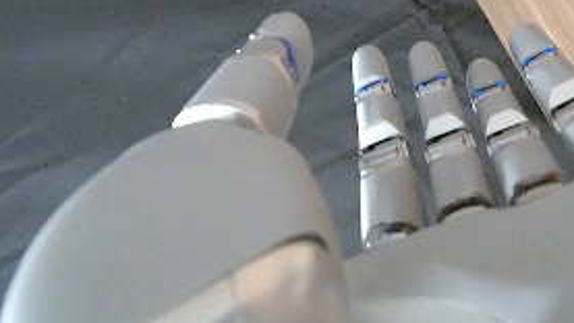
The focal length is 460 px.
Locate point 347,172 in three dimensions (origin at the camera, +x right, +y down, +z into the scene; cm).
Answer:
(7.9, 1.2, 58.5)

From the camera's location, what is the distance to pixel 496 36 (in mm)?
501

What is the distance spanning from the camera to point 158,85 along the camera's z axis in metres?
0.69

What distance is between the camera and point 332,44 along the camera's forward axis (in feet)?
1.91

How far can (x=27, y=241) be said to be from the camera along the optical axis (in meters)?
0.79

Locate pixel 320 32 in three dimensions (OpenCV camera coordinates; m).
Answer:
(0.045, -0.154, 0.587)

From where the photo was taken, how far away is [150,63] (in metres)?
0.69

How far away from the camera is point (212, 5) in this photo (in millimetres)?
648

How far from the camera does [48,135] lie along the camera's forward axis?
0.77 m

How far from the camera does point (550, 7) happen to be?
0.28 metres

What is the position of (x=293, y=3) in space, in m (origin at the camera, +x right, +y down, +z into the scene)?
(0.010, -0.192, 0.600)

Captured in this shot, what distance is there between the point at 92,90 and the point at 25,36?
0.464 feet

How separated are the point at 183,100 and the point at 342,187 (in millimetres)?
251

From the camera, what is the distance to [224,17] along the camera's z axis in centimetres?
64.2
